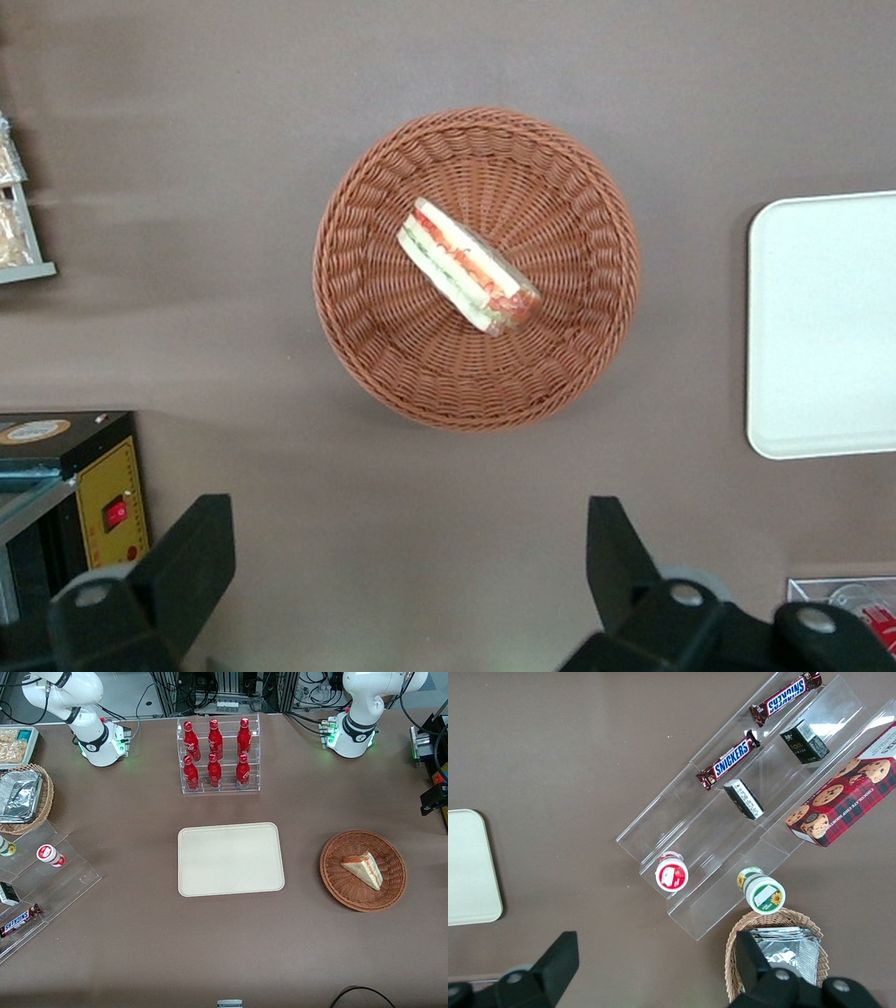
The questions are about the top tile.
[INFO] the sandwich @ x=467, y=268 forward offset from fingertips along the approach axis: 34 centimetres.
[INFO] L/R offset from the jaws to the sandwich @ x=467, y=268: Right: 2 centimetres.
